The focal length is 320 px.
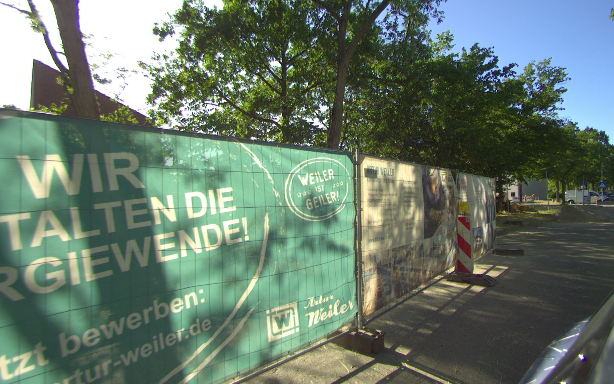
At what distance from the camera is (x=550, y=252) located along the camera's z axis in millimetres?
8344

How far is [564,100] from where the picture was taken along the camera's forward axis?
19811mm

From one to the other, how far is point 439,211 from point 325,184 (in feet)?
9.28

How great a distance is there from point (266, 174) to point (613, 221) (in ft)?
69.9

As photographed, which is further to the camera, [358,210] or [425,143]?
[425,143]

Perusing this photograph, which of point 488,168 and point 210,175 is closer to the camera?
point 210,175

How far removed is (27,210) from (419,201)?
4234 millimetres

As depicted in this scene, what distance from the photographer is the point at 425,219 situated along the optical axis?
4.66 meters

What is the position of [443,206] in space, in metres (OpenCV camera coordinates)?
(2.29, 0.28, 5.18)

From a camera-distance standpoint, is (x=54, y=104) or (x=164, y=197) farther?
(x=54, y=104)

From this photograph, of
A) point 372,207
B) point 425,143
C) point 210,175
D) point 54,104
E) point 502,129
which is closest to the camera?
point 210,175

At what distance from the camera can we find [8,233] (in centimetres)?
158

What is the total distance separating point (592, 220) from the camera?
1713cm

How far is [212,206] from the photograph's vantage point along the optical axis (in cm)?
232

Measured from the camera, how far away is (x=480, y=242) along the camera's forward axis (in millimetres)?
6435

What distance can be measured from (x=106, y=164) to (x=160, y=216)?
43 centimetres

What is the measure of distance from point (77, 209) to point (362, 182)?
2.52 m

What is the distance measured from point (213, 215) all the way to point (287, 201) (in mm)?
681

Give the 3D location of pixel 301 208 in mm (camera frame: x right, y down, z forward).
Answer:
(-10, 171, 2858)

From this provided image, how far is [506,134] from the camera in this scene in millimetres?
18288

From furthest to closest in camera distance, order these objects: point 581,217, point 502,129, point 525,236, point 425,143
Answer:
point 502,129 → point 581,217 → point 425,143 → point 525,236

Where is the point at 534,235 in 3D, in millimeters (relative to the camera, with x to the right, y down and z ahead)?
(8572, 1673, 11725)

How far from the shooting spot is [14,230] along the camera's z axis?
5.29 feet
